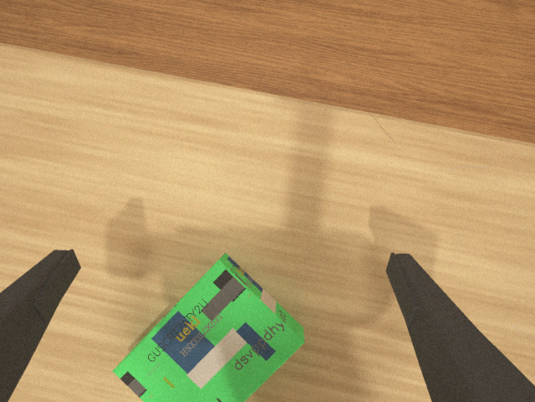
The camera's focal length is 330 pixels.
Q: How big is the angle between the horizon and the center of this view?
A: 85°
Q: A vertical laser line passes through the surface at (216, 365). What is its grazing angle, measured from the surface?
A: 90°
